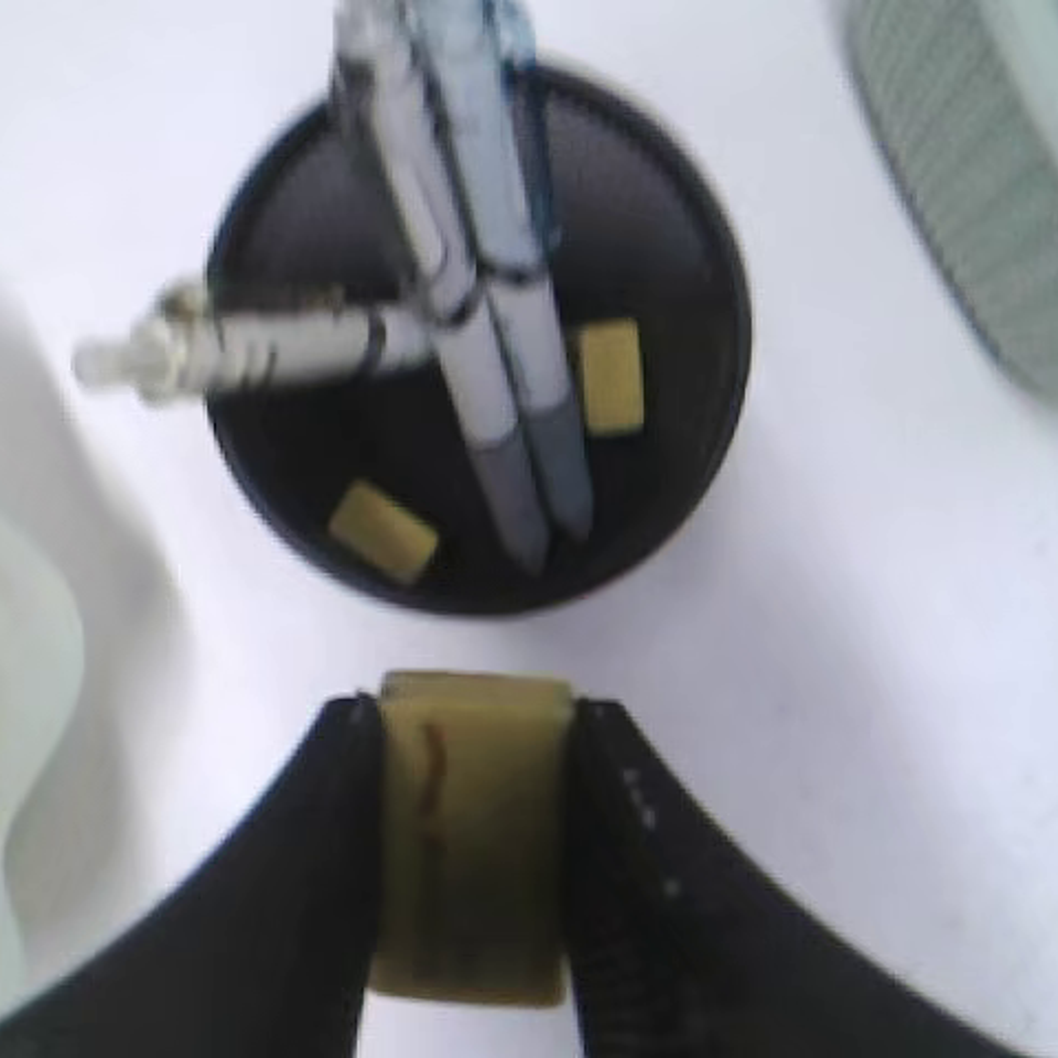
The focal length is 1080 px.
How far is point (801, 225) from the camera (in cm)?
26.5
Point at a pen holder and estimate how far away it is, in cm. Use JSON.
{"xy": [651, 243], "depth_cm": 17.3}
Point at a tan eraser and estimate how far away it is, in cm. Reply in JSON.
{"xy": [470, 834], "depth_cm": 11.2}
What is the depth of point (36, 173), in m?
0.270
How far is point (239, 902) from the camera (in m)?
0.079
